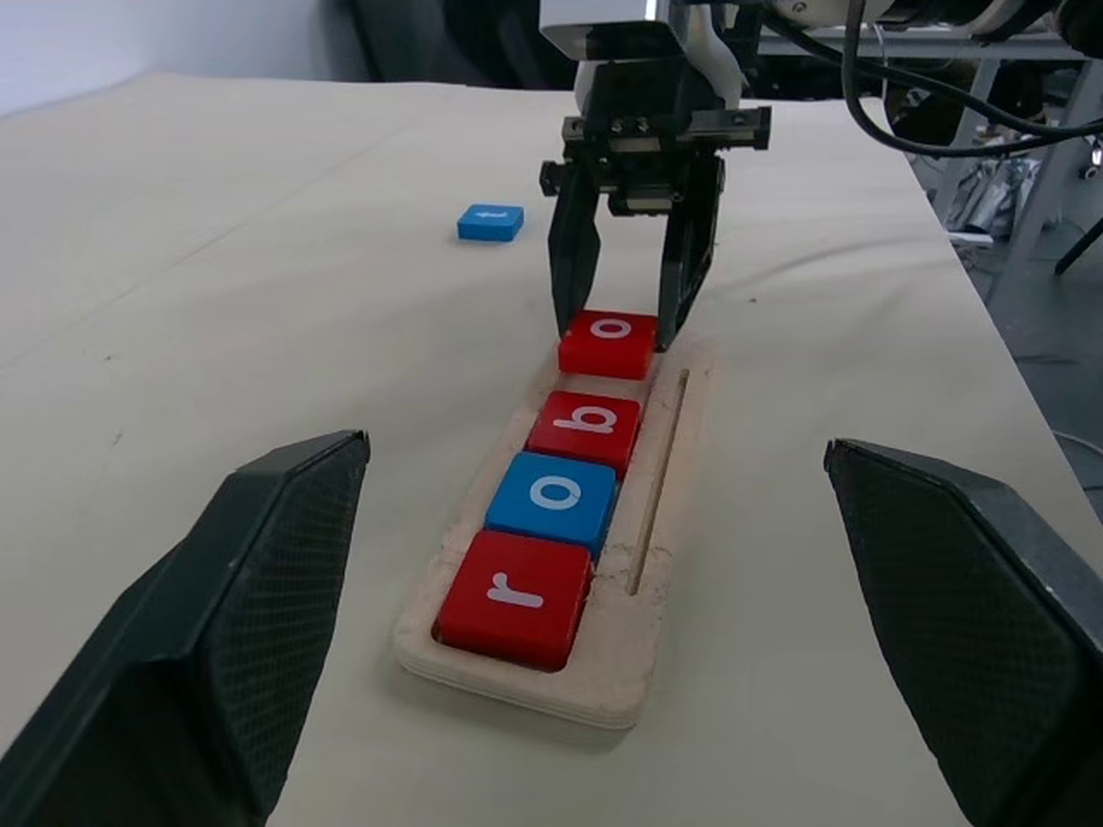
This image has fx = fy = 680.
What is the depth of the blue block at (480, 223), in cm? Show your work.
Physical span: about 3.4 cm
Edges: (457, 223), (523, 223)
Apparent span = 523 - 457 = 66 px
Depth = focal length * physical span / apparent span = 680 * 3.4 / 66 = 35.0 cm
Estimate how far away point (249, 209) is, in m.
0.41
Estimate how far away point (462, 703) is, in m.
0.14
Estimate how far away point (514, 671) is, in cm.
14.2
